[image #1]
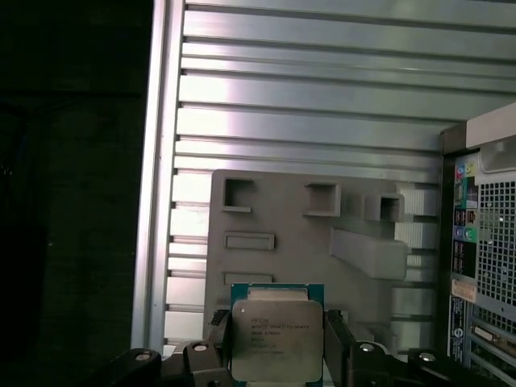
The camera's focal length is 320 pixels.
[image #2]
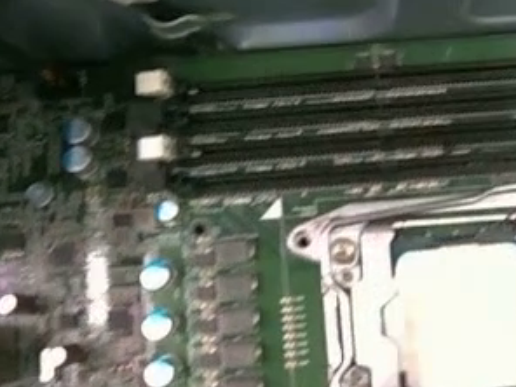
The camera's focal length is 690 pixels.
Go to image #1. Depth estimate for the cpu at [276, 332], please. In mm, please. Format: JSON {"result_mm": 148}
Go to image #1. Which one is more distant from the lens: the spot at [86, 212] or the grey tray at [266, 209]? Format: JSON {"result": "spot at [86, 212]"}
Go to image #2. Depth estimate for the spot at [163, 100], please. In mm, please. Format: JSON {"result_mm": 219}
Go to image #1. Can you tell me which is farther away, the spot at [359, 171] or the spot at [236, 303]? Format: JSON {"result": "spot at [359, 171]"}
